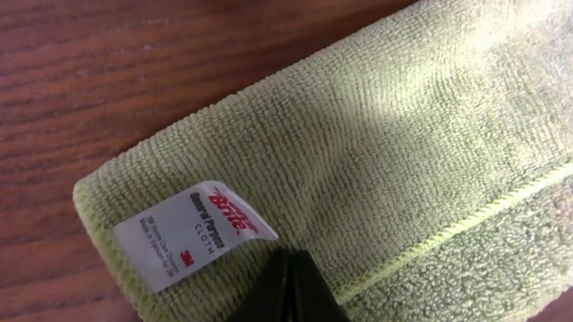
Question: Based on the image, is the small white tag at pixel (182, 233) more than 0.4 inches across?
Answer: yes

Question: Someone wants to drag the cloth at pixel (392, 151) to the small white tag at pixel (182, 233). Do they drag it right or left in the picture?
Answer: left

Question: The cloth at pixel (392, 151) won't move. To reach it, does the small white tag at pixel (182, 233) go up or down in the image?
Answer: up

